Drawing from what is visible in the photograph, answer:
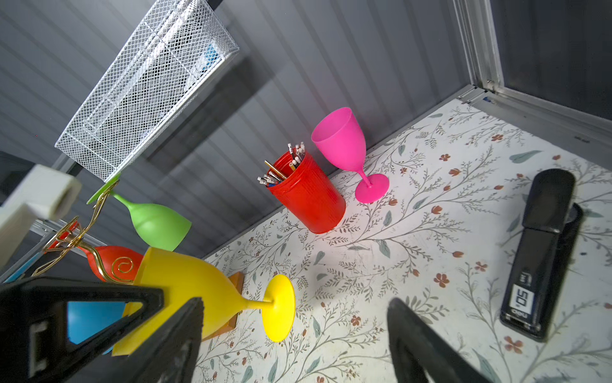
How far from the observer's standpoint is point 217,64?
1.125 ft

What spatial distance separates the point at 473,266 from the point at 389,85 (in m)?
0.38

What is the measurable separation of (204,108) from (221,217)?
338mm

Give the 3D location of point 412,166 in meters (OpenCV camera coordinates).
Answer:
(0.233, -0.037, 0.424)

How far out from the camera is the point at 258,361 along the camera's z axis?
37.3 centimetres

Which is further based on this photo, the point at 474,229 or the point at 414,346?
the point at 474,229

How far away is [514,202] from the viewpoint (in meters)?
0.28

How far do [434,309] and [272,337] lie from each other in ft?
0.67

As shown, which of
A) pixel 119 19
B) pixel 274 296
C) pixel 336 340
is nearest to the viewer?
pixel 274 296

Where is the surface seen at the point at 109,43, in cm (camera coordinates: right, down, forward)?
(-37.5, -27.3, 43.5)

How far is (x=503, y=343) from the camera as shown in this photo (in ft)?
0.70

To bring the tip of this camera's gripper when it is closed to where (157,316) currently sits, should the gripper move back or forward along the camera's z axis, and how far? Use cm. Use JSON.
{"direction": "forward", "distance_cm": 8.6}

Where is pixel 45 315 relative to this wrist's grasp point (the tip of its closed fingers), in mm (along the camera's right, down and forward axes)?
(-154, 25, 38)

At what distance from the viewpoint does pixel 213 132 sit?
0.55 meters

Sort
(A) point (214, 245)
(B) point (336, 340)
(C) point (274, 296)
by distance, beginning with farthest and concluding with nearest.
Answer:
(A) point (214, 245)
(B) point (336, 340)
(C) point (274, 296)

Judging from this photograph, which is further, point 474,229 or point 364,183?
point 364,183

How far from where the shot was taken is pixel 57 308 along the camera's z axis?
0.14 m

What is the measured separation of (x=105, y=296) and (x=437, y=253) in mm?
367

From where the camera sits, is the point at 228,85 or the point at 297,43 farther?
the point at 228,85

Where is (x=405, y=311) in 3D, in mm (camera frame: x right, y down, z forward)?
(42, 44, 81)

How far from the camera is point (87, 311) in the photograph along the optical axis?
13.00 inches

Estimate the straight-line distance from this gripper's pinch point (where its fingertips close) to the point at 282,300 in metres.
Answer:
0.20

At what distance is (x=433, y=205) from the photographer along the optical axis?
1.138 feet

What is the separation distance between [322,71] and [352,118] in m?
0.18

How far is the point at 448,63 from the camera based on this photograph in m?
0.47

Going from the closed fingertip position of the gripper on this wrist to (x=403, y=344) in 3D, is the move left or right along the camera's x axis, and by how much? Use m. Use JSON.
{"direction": "right", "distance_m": 0.042}

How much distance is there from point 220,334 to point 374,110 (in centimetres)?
60.0
